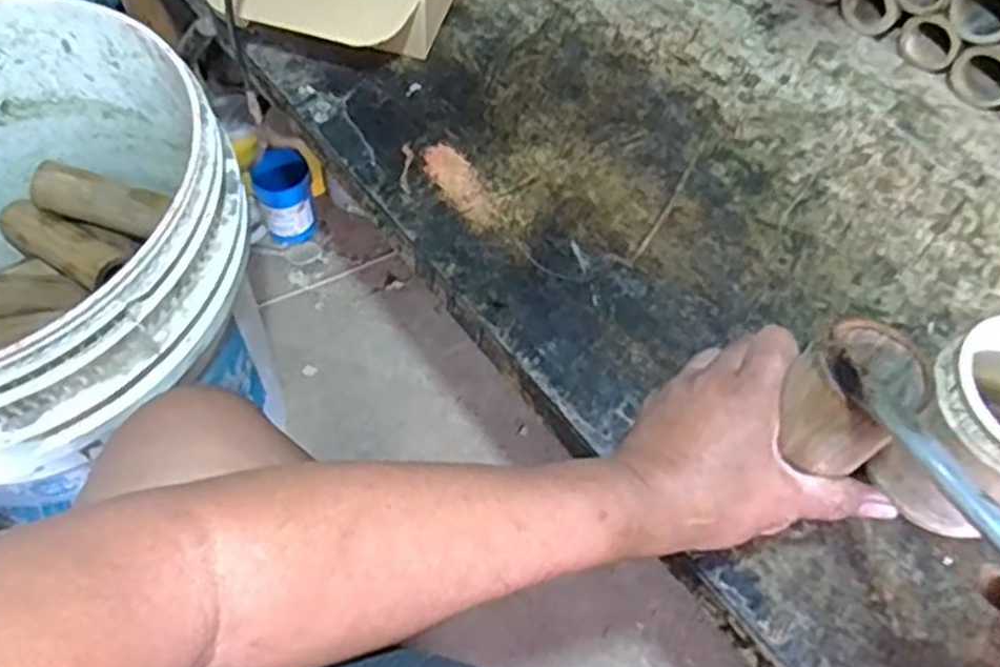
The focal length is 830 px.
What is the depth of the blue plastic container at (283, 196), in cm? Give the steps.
Edge pixels: (275, 147), (288, 246)
Real size ≈ 15.3 cm
Size in pixels = √((288 − 275)² + (246 − 147)²) = 100 px
Depth = focal length × real size ÷ size in pixels = 830 × 15.3 ÷ 100 = 127.0 cm
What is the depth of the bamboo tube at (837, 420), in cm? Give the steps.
Edge pixels: (782, 459), (905, 337)
Real size ≈ 8.8 cm
Size in pixels = √((905 − 782)² + (459 − 337)²) = 173 px
Depth = focal length × real size ÷ size in pixels = 830 × 8.8 ÷ 173 = 42.2 cm
